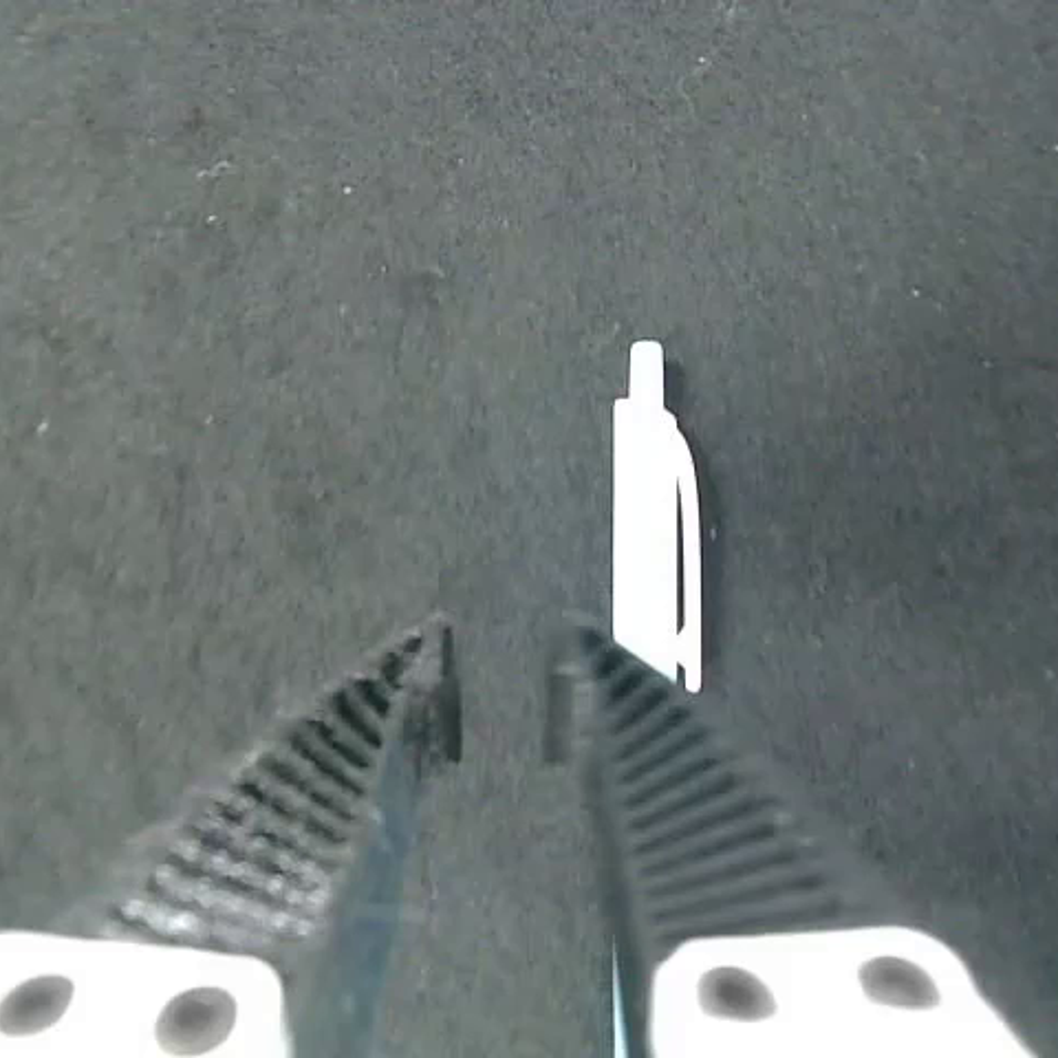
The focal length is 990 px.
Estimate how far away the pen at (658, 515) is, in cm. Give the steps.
Actual size ≈ 1.5 cm
Opposite edges: (613, 515), (697, 515)
Size in pixels = 697 − 613 = 84 px
Distance from the camera = focal length × actual size / size in pixels = 990 × 1.5 / 84 = 17.7 cm
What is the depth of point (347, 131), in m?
0.19
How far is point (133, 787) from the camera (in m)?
0.19
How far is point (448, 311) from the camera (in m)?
0.18
